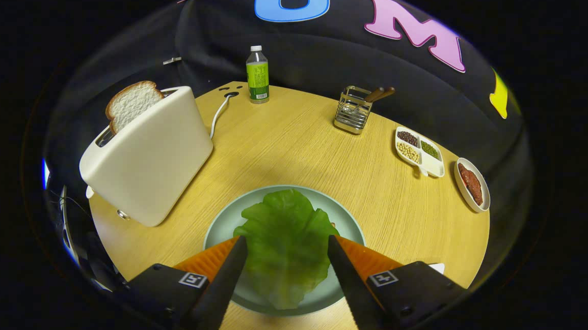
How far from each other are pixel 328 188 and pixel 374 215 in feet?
0.308

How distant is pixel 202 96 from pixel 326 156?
0.567m

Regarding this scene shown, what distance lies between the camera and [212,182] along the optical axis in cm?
25.7

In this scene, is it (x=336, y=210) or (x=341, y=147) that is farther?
(x=341, y=147)

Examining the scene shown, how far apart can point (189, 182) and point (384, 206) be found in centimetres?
33.4

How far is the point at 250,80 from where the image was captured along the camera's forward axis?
1.334 feet

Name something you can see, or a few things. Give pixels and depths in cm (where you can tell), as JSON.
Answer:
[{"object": "wire rack", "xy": [352, 109]}, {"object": "table", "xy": [286, 143], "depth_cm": 34.6}, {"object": "bottle", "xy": [257, 75], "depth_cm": 39.1}, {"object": "cable", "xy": [213, 124]}]

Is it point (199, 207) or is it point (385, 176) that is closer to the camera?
point (199, 207)

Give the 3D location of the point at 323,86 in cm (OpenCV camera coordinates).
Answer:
(10.8, -33.4, 54.5)

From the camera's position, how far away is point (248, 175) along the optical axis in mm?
274

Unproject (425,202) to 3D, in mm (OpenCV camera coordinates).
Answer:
(265, 81, 251)

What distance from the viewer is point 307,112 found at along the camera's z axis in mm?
454

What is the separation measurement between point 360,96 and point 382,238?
1.258ft

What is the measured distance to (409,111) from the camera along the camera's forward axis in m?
0.452

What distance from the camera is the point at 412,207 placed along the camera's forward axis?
0.801ft

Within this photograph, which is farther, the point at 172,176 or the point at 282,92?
the point at 282,92

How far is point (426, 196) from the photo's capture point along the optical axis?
0.859 feet

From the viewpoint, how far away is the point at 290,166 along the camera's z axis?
0.972ft
